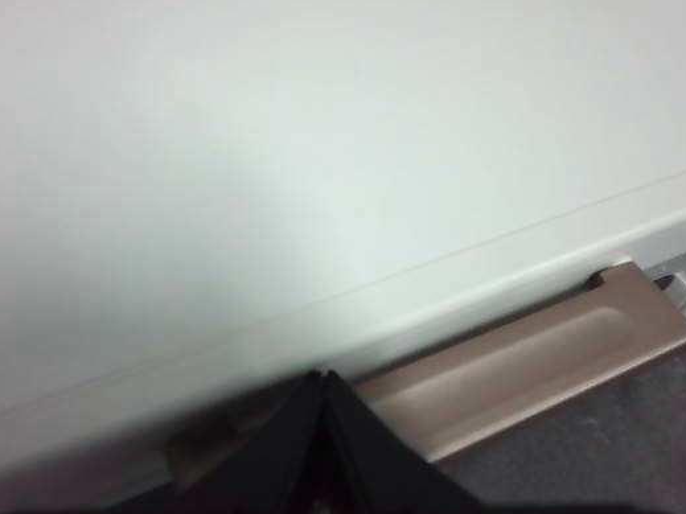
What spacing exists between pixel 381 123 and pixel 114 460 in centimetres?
11.9

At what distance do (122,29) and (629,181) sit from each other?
169mm

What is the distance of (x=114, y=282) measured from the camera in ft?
0.475

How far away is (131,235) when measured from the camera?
6.06 inches

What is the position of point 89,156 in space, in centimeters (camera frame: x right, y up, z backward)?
(-7.2, 2.8, -16.9)

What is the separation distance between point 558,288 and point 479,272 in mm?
32

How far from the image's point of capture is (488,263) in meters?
0.155

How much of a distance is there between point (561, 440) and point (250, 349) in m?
0.267

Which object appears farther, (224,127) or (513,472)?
(513,472)

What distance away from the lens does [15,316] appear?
0.137 meters

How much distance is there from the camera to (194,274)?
0.148 metres

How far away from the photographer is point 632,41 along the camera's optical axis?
21.8 centimetres

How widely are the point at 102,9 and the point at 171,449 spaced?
0.157m

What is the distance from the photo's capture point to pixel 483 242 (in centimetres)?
15.9

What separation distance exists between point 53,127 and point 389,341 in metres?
0.116

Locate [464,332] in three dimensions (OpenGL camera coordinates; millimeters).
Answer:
(33, -21, -164)

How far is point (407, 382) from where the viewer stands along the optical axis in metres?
0.144

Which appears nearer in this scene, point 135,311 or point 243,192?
point 135,311

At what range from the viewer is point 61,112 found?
17.8 centimetres

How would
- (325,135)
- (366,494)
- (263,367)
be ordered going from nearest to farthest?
(366,494)
(263,367)
(325,135)

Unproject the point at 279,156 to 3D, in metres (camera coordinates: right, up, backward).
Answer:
(-0.018, 0.029, -0.174)

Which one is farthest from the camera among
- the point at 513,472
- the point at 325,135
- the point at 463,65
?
the point at 513,472
